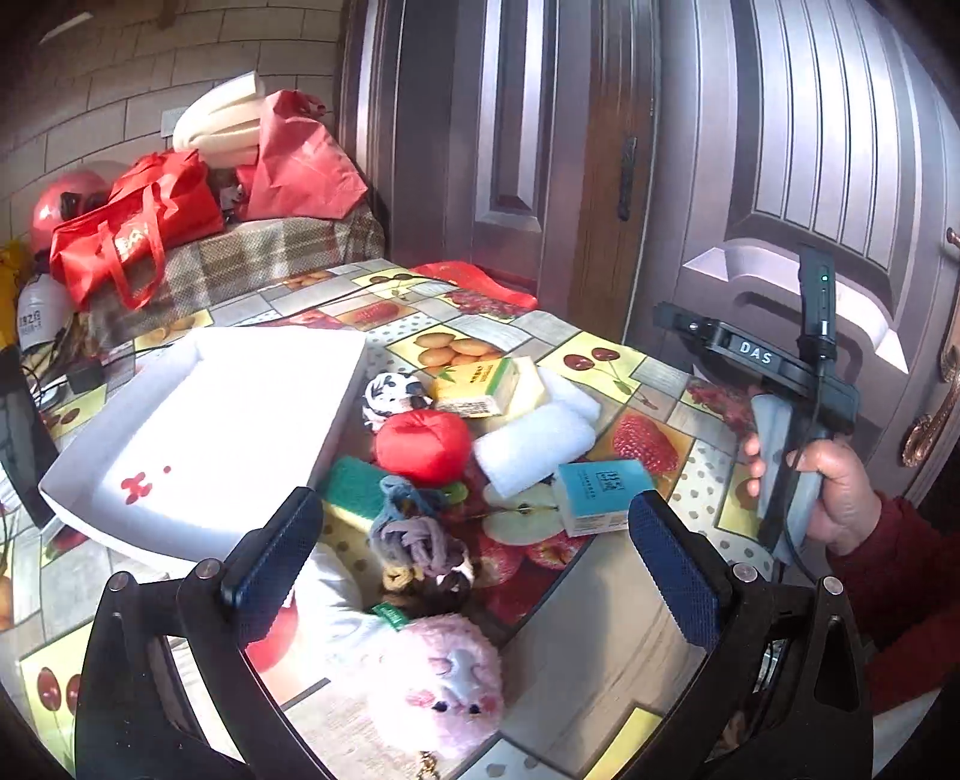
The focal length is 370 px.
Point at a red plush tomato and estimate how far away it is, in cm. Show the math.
Position in the image: (423, 444)
Opposite edges: (374, 436), (471, 458)
Apparent size = sqrt((471 - 374)^2 + (458 - 436)^2) = 99 px
Actual size: about 7.0 cm
Distance = focal length * actual size / apparent size = 370 * 7.0 / 99 = 26.2 cm
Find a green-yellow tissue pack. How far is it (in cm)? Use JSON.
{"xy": [474, 387], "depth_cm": 31.6}
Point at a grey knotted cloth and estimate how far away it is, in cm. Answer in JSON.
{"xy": [411, 534], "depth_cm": 19.1}
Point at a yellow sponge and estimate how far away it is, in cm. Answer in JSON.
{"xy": [527, 384], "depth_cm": 33.3}
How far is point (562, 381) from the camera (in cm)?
37.7
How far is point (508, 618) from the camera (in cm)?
19.6
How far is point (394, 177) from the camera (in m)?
0.78
